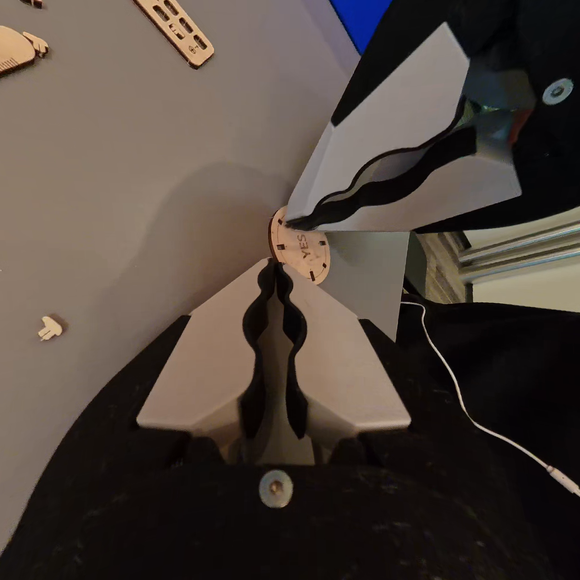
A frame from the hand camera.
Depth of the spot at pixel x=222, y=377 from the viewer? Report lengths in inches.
2.9 inches
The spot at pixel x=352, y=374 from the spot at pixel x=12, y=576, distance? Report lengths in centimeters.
7.1 centimeters
